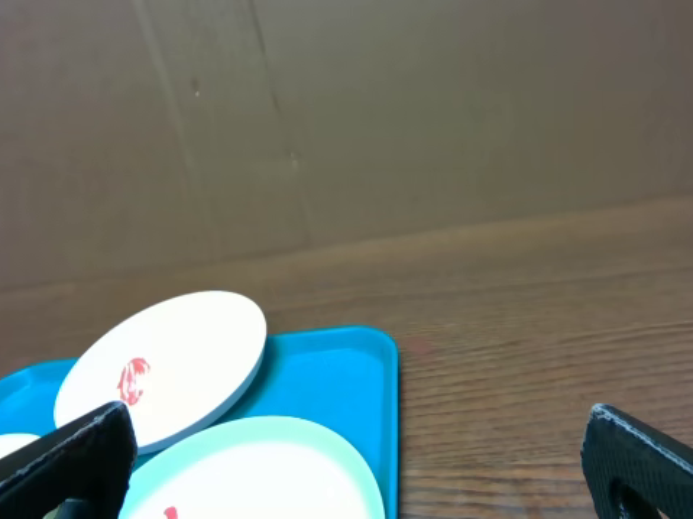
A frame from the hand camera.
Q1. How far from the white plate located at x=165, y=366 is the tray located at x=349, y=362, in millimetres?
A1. Roughly 175 mm in a straight line.

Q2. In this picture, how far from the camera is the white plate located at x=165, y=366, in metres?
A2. About 0.440 m from the camera.

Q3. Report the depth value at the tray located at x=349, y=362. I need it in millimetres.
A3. Looks like 404 mm.

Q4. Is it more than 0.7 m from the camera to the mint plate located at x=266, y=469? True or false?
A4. False

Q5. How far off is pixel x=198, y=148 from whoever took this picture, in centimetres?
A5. Maybe 61.2 cm.

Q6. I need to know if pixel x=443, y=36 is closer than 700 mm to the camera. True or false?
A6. True

